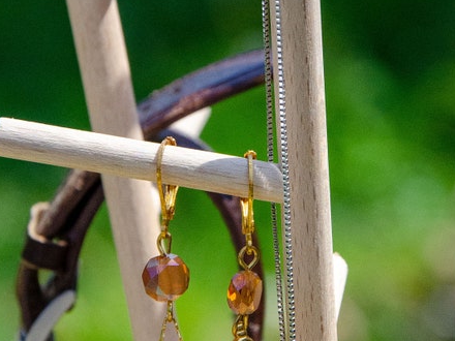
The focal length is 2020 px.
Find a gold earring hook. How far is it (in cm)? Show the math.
Position in the image: (164, 196)
Edge pixels: (163, 137), (165, 251)
Span in pixels = sqrt((165 - 163)^2 + (251 - 137)^2) = 114 px
True span ≈ 1.8 cm
Depth = focal length * true span / span in pixels = 2020 * 1.8 / 114 = 31.9 cm
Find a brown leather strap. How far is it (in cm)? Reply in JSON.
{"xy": [64, 252], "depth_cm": 37.5}
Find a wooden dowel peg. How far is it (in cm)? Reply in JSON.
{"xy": [134, 158], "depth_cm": 31.5}
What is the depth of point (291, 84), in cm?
32.0
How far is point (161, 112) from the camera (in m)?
0.366
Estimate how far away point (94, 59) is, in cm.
35.6
